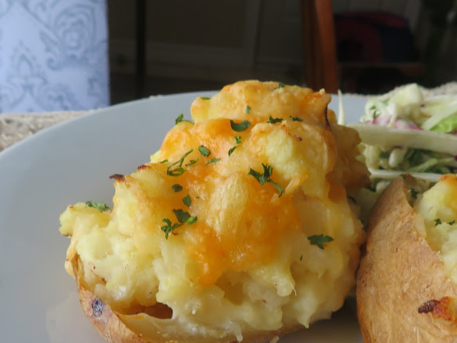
Q1. How far away from the viewer does the coleslaw sit?
A1. About 11.7 inches.

Q2. how wide would u say the twice baked potato at (224, 230) is
A2. 2.3 inches wide.

Q3. For the log: distance between the coleslaw at (413, 135) and the twice baked potato at (224, 230)?
A3. ~4.9 inches

Q4. Could you estimate how far the twice baked potato at (224, 230) is from the camera?
A4. 7.9 inches, roughly.

